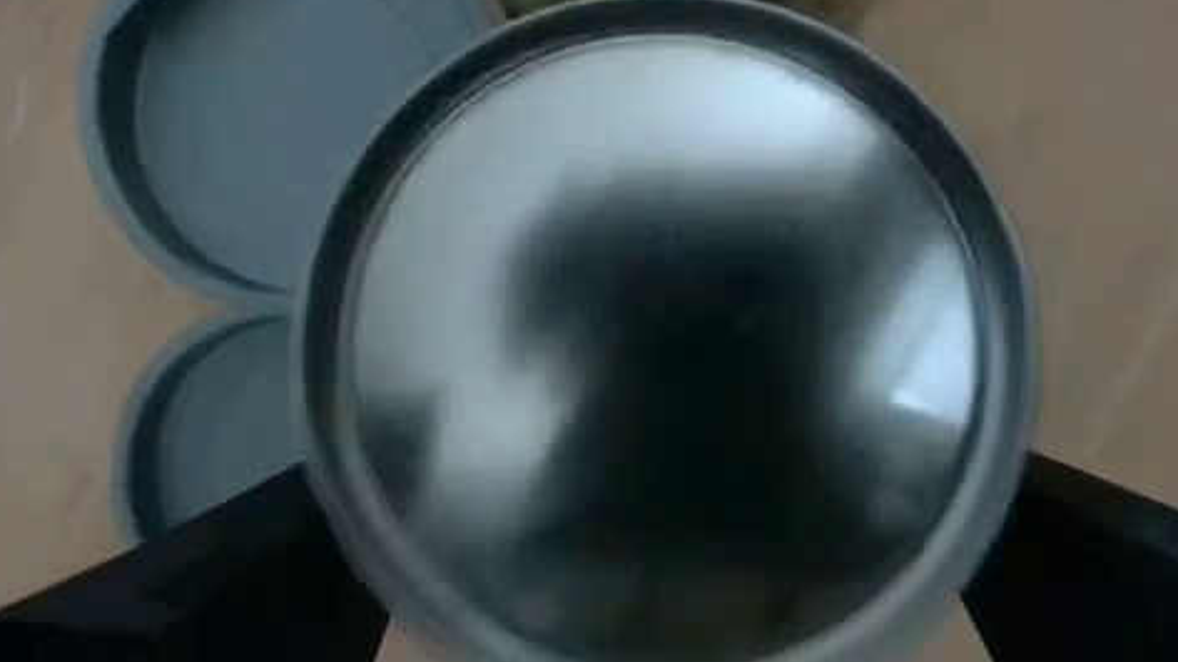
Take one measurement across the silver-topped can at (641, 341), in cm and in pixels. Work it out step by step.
Actual size: about 6.9 cm
Opposite edges: (342, 192), (999, 521)
Apparent size = sqrt((999 - 342)^2 + (521 - 192)^2) = 735 px
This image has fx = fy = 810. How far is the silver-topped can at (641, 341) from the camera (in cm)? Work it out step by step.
Distance from the camera = focal length * actual size / apparent size = 810 * 6.9 / 735 = 7.6 cm
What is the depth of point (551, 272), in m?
0.08
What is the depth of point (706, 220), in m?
0.08
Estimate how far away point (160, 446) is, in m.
0.15
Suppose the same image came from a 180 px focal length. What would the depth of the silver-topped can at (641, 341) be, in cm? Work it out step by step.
Distance from the camera = focal length * actual size / apparent size = 180 * 6.9 / 735 = 1.7 cm
